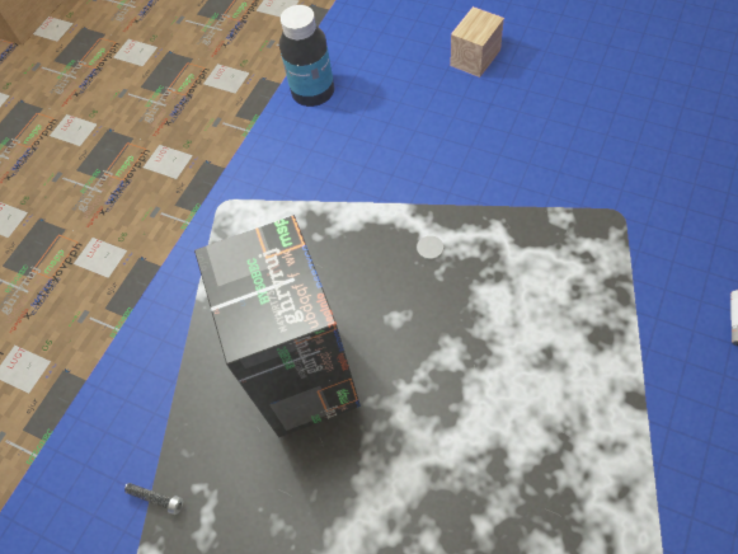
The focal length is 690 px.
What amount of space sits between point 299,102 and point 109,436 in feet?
1.18

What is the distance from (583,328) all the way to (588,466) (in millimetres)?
110

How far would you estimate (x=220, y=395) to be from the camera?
545 millimetres

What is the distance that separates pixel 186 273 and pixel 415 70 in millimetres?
309

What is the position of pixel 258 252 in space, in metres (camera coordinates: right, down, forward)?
(-0.069, -0.015, 0.426)

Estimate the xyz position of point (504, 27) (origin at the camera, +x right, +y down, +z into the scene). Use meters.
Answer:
(0.142, -0.260, 0.716)

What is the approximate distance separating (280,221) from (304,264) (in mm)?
37

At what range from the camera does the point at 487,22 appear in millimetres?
665

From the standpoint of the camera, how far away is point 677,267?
1.860 ft

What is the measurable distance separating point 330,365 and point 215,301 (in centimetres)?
8.6

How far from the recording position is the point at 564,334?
1.791ft

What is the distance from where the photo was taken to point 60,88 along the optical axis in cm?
170.1

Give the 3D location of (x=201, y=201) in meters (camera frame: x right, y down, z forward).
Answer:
(-0.367, -0.165, 1.496)

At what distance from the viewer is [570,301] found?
1.835ft

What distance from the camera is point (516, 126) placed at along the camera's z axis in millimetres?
652

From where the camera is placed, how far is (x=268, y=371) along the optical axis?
0.42 metres

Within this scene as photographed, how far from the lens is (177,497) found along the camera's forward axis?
500 millimetres

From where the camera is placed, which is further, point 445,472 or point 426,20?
point 426,20

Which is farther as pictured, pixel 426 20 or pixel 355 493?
pixel 426 20

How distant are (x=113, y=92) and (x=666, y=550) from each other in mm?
1602
